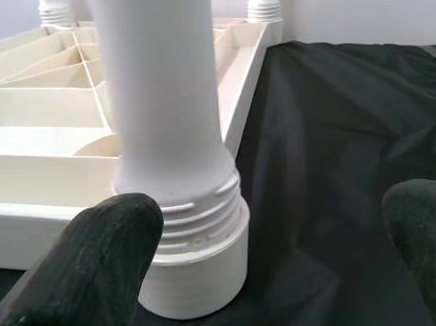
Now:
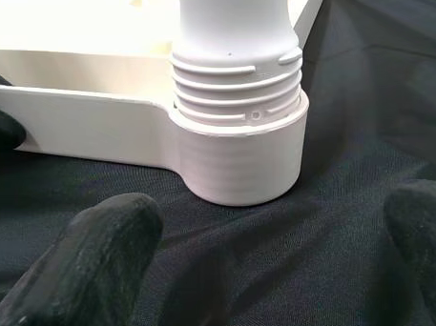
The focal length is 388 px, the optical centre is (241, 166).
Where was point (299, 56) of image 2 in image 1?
[235, 182]
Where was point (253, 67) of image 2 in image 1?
[192, 203]
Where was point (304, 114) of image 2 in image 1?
[246, 228]
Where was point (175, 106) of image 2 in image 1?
hidden
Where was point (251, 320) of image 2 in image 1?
out of view
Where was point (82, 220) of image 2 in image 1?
on the gripper
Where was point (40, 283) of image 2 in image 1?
on the gripper
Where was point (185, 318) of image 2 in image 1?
out of view
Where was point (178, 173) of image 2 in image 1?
hidden
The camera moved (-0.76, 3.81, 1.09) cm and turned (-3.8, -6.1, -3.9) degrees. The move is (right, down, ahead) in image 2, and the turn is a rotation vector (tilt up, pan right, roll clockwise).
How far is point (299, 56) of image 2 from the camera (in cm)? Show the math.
Same point in image 1: (235, 182)
Lens distortion: small
With the camera's turn undone = (235, 182) rotated by (3.8, 6.1, 3.9) degrees = (276, 157)
Disparity in y = 157 − 56 = 101 px
Pixels from centre = 157 − 166 = -9 px
Depth = (focal length × move down − pixels from centre × move ahead) ÷ disparity = (388 × 3.81 − (-9) × 1.09) ÷ 101 = (1478.28 − (-9.81)) ÷ 101 = 1488.09 ÷ 101 = 14.7 cm
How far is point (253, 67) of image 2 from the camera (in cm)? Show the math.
Same point in image 1: (192, 203)
Lens distortion: small
With the camera's turn undone = (192, 203) rotated by (3.8, 6.1, 3.9) degrees = (232, 175)
Disparity in y = 175 − 67 = 108 px
Pixels from centre = 175 − 166 = 9 px
Depth = (focal length × move down − pixels from centre × move ahead) ÷ disparity = (388 × 3.81 − 9 × 1.09) ÷ 108 = (1478.28 − 9.81) ÷ 108 = 1468.47 ÷ 108 = 13.6 cm
